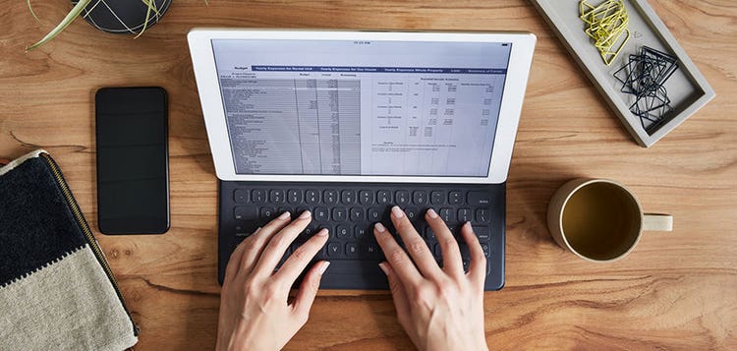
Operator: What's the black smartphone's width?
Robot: About 7.3 centimetres.
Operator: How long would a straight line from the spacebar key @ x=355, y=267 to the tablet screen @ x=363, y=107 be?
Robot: About 17.9 centimetres.
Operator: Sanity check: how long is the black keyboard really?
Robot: About 30.0 centimetres.
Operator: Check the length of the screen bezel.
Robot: About 30.4 centimetres.
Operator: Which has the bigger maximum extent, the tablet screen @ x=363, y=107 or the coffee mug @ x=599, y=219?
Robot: The tablet screen.
